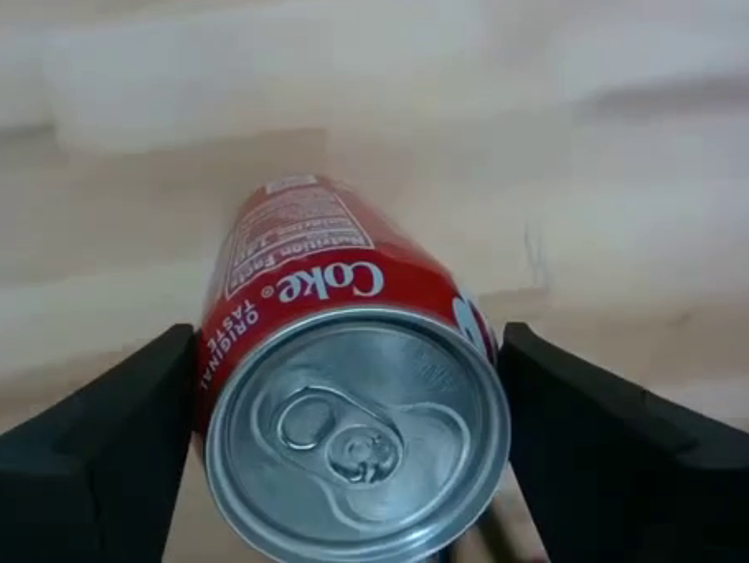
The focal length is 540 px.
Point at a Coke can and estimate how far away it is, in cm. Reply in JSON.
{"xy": [355, 380], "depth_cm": 9.3}
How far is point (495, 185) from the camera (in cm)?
20.7
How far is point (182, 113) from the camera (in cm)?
19.2
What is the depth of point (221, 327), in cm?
9.7
